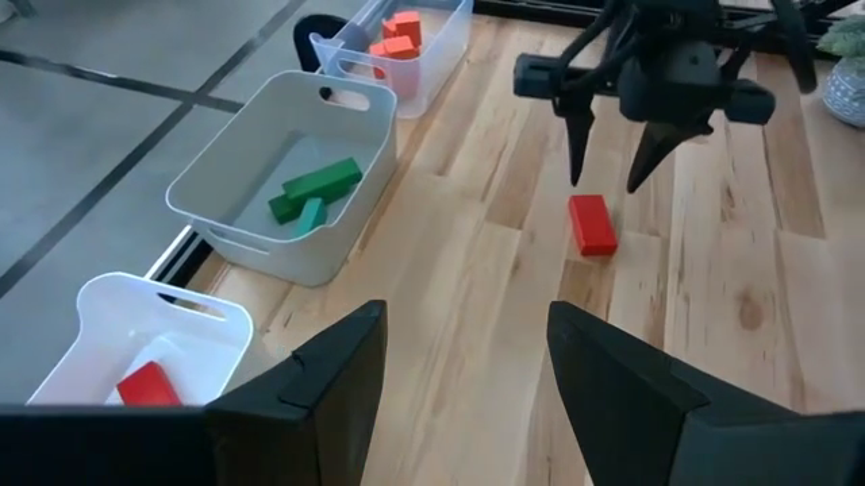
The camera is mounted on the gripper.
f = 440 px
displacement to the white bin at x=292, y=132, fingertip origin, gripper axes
Left 0.170 meters, up 0.009 meters, forward 0.403 meters
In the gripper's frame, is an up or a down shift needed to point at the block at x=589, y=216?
Down
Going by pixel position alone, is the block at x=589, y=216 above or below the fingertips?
Above
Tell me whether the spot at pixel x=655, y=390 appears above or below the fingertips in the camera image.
Below
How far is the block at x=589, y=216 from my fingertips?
Approximately 0.329 meters
